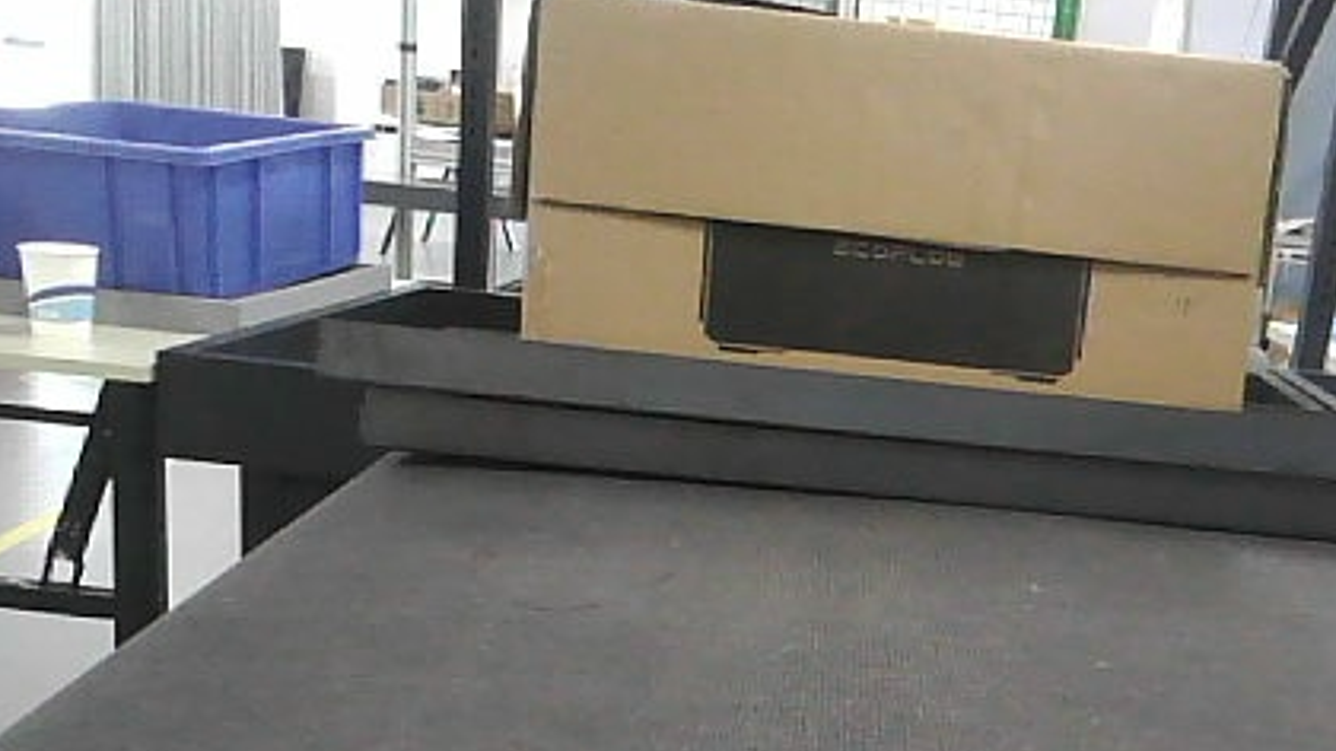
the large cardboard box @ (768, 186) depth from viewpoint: 93 cm
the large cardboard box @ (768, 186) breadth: 20 cm
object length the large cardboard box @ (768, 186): 44 cm
